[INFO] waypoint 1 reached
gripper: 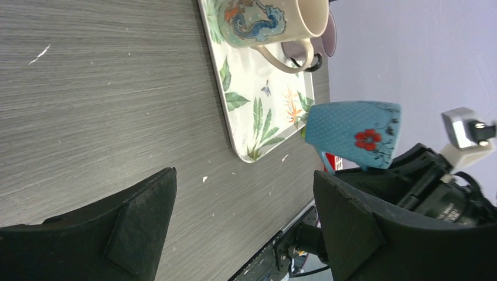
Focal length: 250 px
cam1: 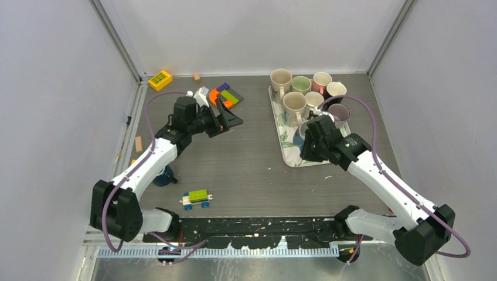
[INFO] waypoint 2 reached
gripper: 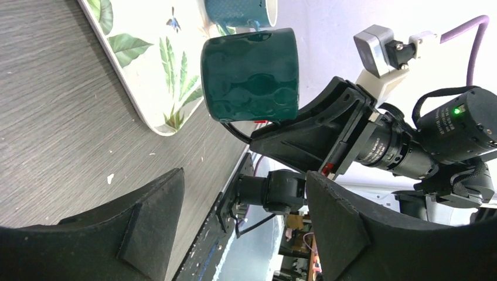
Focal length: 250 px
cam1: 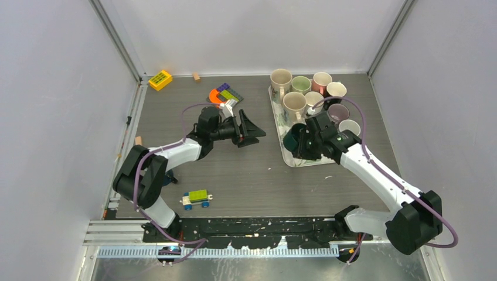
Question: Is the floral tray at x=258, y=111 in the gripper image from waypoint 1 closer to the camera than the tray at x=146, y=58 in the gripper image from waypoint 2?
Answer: No

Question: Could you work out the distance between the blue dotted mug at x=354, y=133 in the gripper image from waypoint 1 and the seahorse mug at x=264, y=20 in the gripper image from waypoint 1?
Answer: 18.4 cm

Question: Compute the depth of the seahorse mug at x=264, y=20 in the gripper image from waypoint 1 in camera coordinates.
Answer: 32.6 cm

